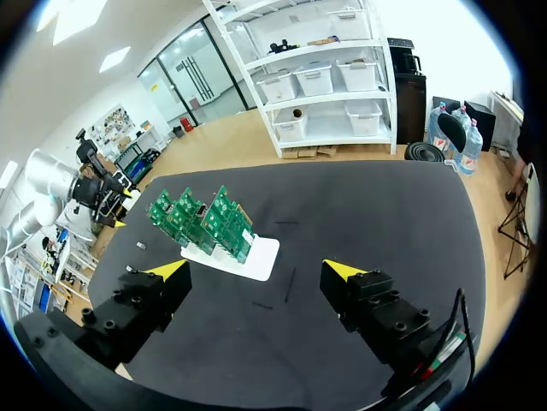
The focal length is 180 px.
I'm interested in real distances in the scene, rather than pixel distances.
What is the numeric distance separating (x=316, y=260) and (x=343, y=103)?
1843 mm

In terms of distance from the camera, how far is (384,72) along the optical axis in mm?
967

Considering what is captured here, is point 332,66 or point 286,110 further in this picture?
point 286,110

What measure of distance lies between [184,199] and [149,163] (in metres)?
3.996

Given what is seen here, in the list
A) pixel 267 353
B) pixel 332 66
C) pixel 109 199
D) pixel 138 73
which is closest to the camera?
pixel 267 353

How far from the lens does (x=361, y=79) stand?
36.73 inches

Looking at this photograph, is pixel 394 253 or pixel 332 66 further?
pixel 332 66

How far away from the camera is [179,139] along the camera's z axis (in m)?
3.951

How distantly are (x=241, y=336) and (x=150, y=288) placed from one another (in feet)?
0.774

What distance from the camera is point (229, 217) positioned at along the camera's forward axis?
252mm

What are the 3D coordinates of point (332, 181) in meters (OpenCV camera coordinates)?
(0.151, -0.037, 0.366)

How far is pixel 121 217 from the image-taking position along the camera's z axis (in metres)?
2.226

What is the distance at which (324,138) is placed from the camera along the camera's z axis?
147.8 centimetres

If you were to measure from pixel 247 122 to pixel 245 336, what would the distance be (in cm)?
305.8

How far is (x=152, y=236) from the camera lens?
482 mm

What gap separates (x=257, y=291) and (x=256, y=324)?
0.056 metres

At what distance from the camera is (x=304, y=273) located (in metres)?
0.261

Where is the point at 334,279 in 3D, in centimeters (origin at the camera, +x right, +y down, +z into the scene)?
(3.9, 4.3, 8.5)

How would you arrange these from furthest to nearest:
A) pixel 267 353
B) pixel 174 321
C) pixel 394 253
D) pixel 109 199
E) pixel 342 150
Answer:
pixel 109 199 > pixel 342 150 > pixel 174 321 > pixel 394 253 > pixel 267 353

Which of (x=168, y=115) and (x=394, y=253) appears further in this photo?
(x=168, y=115)

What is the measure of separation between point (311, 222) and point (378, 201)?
137 millimetres

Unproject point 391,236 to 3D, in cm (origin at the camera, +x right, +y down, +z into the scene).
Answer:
(21.4, 6.1, 23.6)

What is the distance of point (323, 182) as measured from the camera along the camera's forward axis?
1.229 ft
